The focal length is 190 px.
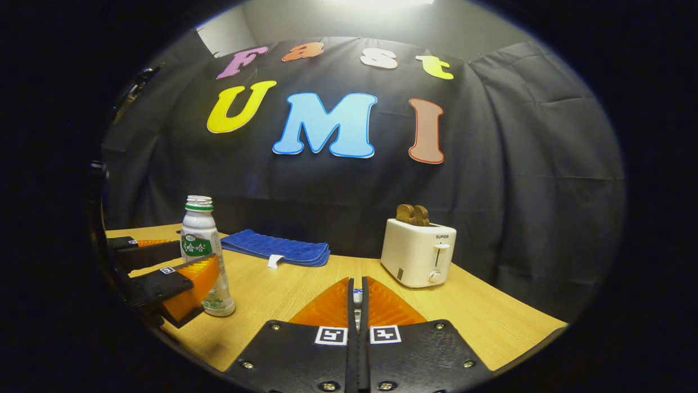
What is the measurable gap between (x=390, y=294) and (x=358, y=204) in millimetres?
497

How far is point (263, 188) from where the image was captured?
0.59 m

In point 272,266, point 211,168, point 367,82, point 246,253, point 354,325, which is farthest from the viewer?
point 367,82

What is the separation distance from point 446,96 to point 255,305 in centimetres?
104.6

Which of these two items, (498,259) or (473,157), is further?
(473,157)

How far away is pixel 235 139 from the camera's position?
1.864 feet

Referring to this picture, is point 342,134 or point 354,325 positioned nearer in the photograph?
point 354,325

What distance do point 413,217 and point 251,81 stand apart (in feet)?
3.14

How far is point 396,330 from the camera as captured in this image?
58 mm

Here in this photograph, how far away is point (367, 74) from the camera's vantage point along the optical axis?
629 mm

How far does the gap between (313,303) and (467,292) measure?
393 millimetres

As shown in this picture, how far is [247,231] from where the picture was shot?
1.926 feet

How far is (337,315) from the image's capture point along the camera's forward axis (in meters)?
0.08

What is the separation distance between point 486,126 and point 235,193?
3.528 feet

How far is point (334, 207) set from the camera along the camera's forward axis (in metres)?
0.60

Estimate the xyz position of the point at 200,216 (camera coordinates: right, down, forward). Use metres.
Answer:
(-0.178, 0.025, 0.158)

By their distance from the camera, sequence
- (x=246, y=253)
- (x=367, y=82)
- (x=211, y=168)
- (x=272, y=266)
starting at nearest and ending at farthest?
(x=272, y=266)
(x=246, y=253)
(x=211, y=168)
(x=367, y=82)

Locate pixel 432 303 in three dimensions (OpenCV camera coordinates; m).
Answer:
(0.165, 0.240, 0.268)

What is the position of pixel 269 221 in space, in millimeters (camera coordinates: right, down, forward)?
(-287, 101, 600)

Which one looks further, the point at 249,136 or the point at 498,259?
the point at 249,136

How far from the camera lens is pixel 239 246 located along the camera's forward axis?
0.46m

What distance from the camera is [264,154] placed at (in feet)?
1.90

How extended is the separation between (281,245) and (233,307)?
358mm
